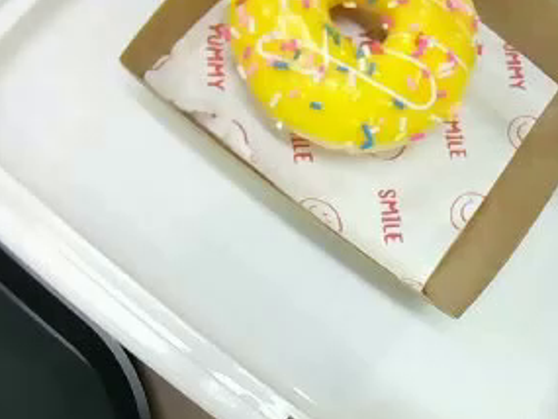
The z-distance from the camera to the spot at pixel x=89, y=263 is 22.9 cm.
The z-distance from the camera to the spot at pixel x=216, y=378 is 22.6 cm.
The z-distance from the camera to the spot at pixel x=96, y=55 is 25.6 cm.
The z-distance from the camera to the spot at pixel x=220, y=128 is 24.9 cm.
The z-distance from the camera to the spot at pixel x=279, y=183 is 25.1 cm.
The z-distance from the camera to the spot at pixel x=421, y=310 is 25.6 cm.
